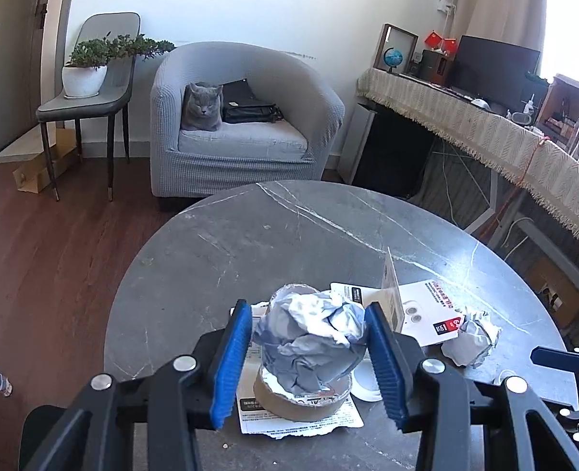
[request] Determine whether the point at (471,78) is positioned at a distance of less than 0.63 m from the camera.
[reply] No
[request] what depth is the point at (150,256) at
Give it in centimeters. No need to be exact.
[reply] 24 cm
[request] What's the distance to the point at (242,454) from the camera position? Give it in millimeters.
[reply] 131 mm
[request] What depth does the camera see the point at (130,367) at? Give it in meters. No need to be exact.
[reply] 0.16 m
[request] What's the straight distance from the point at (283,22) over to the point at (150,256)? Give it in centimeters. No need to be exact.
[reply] 152 cm
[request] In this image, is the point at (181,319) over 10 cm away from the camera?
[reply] Yes
